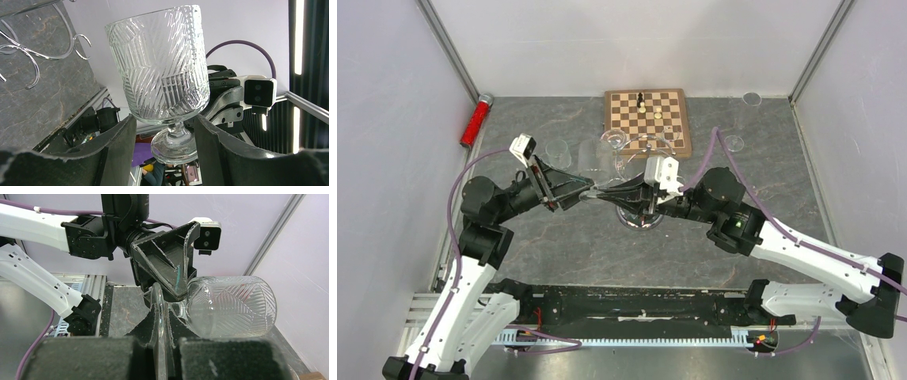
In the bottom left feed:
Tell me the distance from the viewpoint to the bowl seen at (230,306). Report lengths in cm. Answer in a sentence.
The z-distance from the camera to the bowl seen at (230,306) is 15.2 cm.

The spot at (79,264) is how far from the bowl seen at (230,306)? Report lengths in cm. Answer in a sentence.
Taking depth into account, the bowl seen at (230,306) and the spot at (79,264) are 70.8 cm apart.

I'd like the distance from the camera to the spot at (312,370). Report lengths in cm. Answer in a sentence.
In this image, the depth of the spot at (312,370) is roughly 59.1 cm.

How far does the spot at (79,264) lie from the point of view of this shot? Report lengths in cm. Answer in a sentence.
The z-distance from the camera to the spot at (79,264) is 70.8 cm.

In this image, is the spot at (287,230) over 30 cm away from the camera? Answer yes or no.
yes

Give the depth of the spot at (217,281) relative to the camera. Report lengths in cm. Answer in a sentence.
The distance from the camera to the spot at (217,281) is 16.2 cm.

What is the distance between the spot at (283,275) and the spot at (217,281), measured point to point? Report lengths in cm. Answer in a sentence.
Between the spot at (283,275) and the spot at (217,281), the distance is 72.1 cm.

